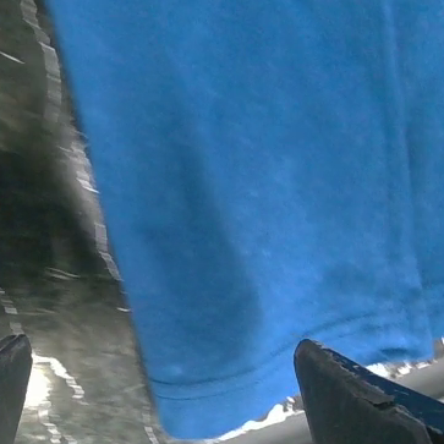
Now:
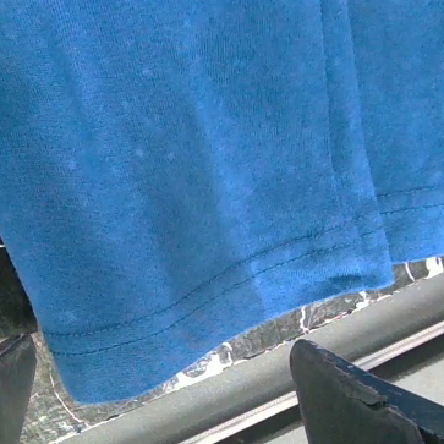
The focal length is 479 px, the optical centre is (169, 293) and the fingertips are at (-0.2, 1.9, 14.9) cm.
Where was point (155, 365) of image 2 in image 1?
[238, 412]
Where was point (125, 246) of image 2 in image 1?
[224, 318]
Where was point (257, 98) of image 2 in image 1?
[332, 210]
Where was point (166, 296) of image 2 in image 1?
[252, 359]
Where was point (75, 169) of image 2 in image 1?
[193, 259]
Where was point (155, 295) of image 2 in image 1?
[244, 358]
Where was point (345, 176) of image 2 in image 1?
[397, 269]
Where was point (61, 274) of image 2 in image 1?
[173, 337]
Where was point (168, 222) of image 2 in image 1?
[258, 301]
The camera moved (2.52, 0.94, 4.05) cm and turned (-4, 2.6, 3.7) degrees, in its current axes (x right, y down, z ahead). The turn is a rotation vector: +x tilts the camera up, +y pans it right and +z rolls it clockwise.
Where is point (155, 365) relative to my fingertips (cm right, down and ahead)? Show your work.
Same point in image 1: (238, 412)
Lens distortion: small
Without the rotation = (238, 412) rotated by (4, -2.6, -3.7) degrees = (221, 373)
Shift in x = 221 − 155 = 66 px
Pixels from centre = 221 − 169 = 52 px
Depth = (focal length × move right − pixels from centre × move ahead) / shift = (479 × 2.52 − 52 × 4.05) / 66 = (1207.08 − 210.6) / 66 = 996.48 / 66 = 15.1 cm
Right of the camera = (x − centre x) × depth / focal length = (155 − 169) × 15.1 / 479 = -0.4 cm
Down from the camera = (y − centre y) × depth / focal length = (365 − 293) × 15.1 / 479 = 2.3 cm
Offset = (right, down, depth) − fingertips = (-0.4, 2.3, 15.1) − (-0.2, 1.9, 14.9) = (-0.2, 0.4, 0.2) cm
Between the fingers? yes
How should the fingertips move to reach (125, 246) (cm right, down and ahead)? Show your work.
Same point in image 1: (224, 318)
Lens distortion: small
Without the rotation = (224, 318) rotated by (4, -2.6, -3.7) degrees = (202, 282)
Shift in x = 202 − 125 = 77 px
Pixels from centre = 202 − 169 = 33 px
Depth = (focal length × move right − pixels from centre × move ahead) / shift = (479 × 2.52 − 33 × 4.05) / 77 = (1207.08 − 133.65) / 77 = 1073.43 / 77 = 13.9 cm
Right of the camera = (x − centre x) × depth / focal length = (125 − 169) × 13.9 / 479 = -1.3 cm
Down from the camera = (y − centre y) × depth / focal length = (246 − 293) × 13.9 / 479 = -1.4 cm
Offset = (right, down, depth) − fingertips = (-1.3, -1.4, 13.9) − (-0.2, 1.9, 14.9) = (-1.1, -3.3, -1.0) cm
Between the fingers? no
